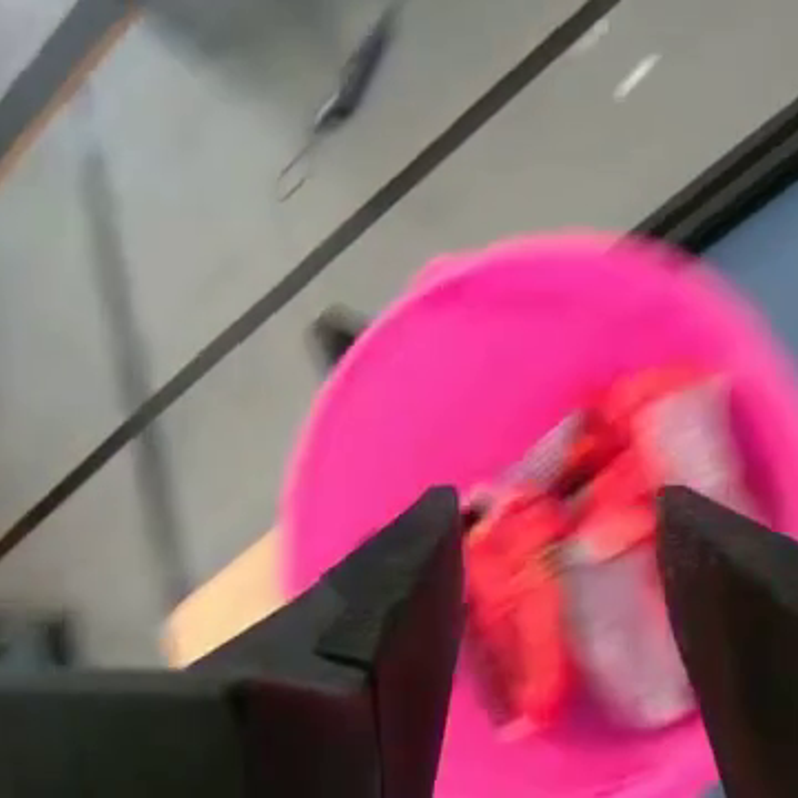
<question>If you want to line up with the pink basket near (377, 400), is it a left or a right move?</question>
<answer>left</answer>
<question>What's the forward offset of the pink basket near (377, 400) from the fingertips along the tool axis? A rough figure will do.</question>
<answer>12cm</answer>
